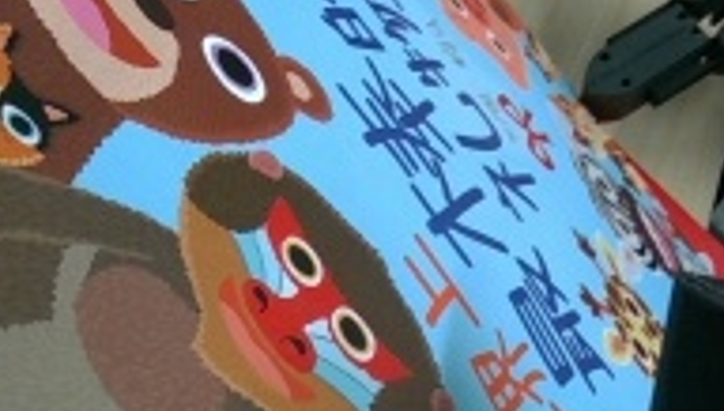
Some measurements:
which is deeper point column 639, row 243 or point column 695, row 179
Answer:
Point column 695, row 179
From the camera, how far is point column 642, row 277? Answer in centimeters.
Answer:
24.1 cm
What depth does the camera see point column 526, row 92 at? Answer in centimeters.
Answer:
25.7 cm
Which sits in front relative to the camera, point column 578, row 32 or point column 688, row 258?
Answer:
Point column 688, row 258
